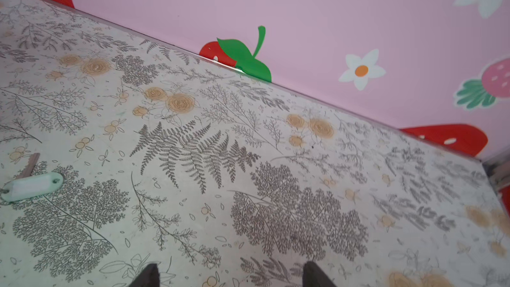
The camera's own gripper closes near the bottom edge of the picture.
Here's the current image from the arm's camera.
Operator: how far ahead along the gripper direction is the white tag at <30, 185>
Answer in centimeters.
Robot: About 11.6 cm.
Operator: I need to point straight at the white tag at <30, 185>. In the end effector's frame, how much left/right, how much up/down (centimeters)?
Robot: 19.5 cm left / 3.5 cm down.
